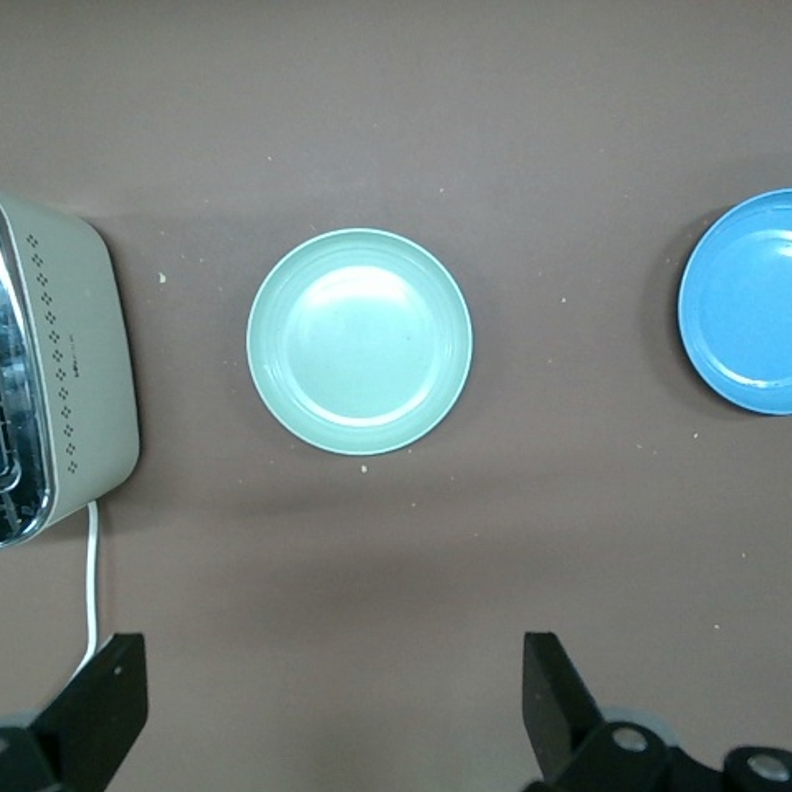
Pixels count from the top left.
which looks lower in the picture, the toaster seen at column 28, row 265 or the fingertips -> the fingertips
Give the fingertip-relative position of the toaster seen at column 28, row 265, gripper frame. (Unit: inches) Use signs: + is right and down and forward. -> (-8.8, -5.2, +10.8)
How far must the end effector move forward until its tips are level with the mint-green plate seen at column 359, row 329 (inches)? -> 16.8
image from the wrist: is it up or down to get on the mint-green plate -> up
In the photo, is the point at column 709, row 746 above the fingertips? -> no
